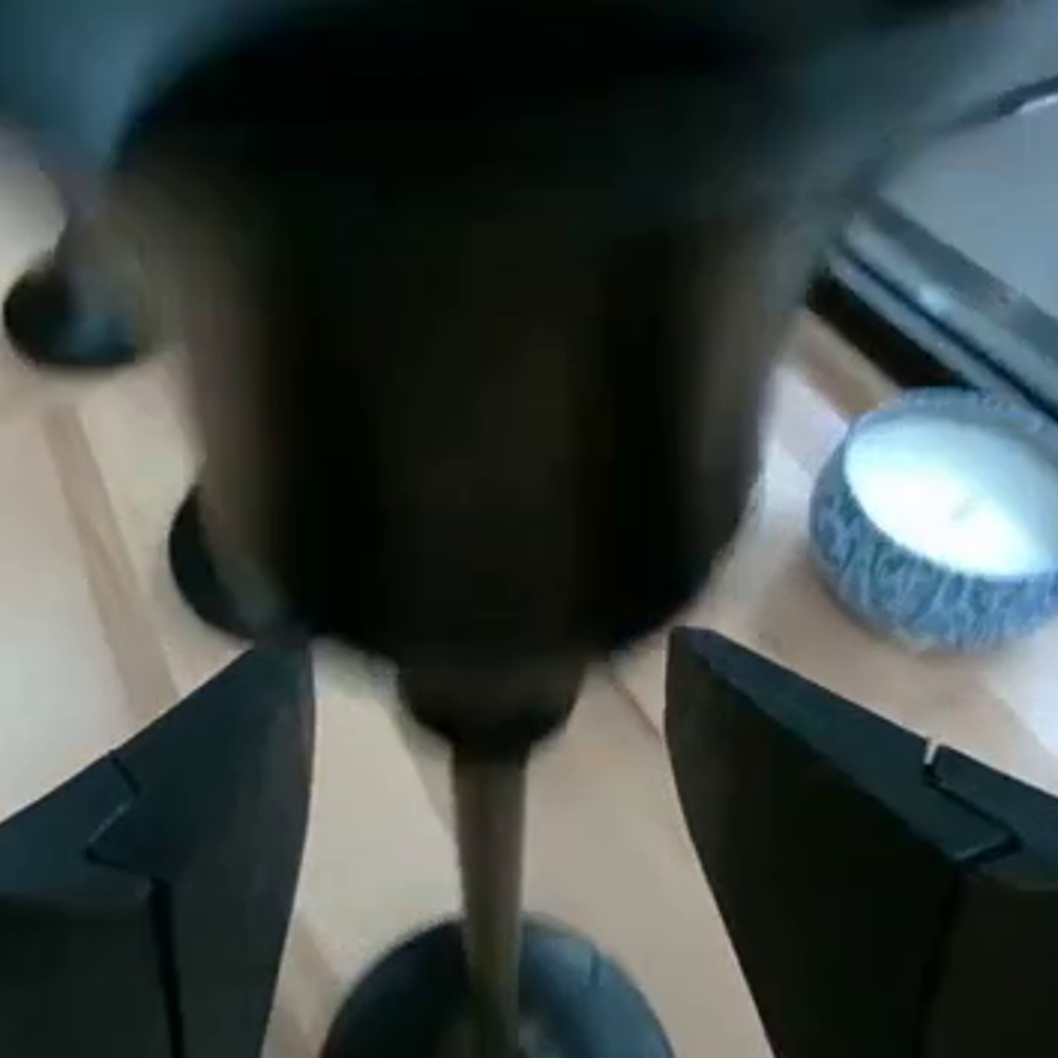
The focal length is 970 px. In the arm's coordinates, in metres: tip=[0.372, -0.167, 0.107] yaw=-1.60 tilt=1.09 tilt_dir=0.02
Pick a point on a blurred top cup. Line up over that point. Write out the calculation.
Blurred top cup: pixel (469, 310)
Spot straight below the gripper: (526, 987)
Offset right in the image ≈ -0.002 m
Offset up in the image ≈ -0.011 m (measured parallel to the ground, though from here the point appears above the landing spot)
Image right, in the arm's axes = (cos(yaw), sin(yaw)) = (cos(-1.60), sin(-1.60)) = (-0.029, -1.000)
Image up, in the arm's axes = (-sin(yaw), cos(yaw)) = (1.000, -0.029)
Move = offset right · image right + offset up · image up = -0.002 · (-0.029, -1.000) + (-0.011) · (1.000, -0.029) = (-0.011, 0.002) m
Goal = tip + move = (0.372, -0.167) + (-0.011, 0.002) = (0.361, -0.165) m
Distance to move = √((-0.011)² + 0.002²) = 0.011 m
Lined up before the move (within 0.02 m)? 0.011 < 0.02, so yes
